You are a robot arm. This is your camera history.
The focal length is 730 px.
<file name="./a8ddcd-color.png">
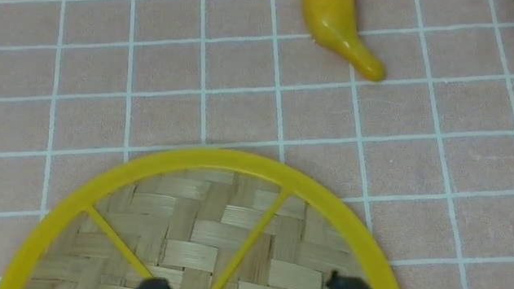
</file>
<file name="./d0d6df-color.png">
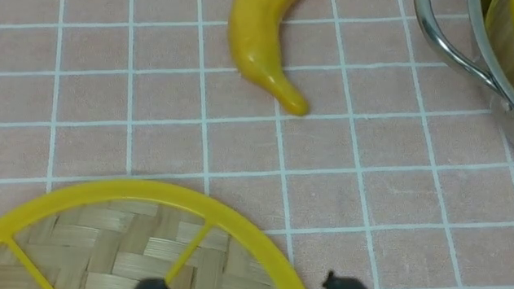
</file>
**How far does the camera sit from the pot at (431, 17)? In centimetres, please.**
41.4 cm

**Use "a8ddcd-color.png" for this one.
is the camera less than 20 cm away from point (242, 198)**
No

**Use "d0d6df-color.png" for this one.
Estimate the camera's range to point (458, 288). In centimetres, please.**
42.0 cm

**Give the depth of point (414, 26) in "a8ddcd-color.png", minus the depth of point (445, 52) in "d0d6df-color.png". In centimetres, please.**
7.0 cm

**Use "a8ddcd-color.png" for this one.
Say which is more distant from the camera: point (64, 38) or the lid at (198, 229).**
Point (64, 38)

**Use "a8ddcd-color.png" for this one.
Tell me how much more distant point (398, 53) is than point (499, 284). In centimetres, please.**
6.8 cm

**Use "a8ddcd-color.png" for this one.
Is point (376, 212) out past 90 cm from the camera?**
No

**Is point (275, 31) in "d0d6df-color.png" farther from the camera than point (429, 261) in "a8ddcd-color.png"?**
Yes

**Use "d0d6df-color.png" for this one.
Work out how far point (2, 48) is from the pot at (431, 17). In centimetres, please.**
27.0 cm

